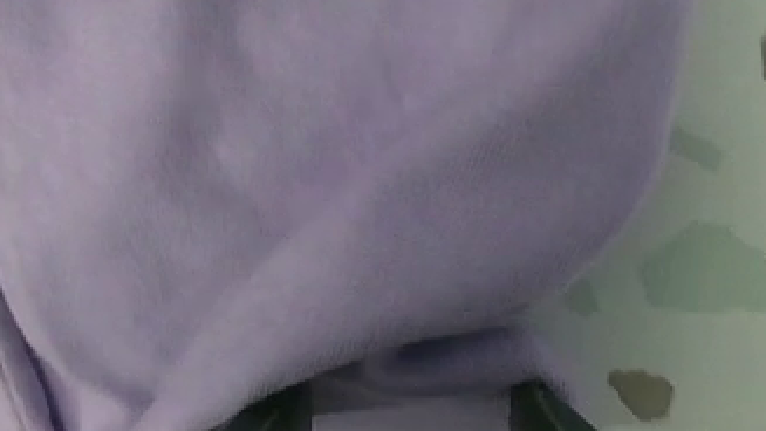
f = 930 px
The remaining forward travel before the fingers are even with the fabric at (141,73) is 3.1 cm.
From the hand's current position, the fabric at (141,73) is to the left.
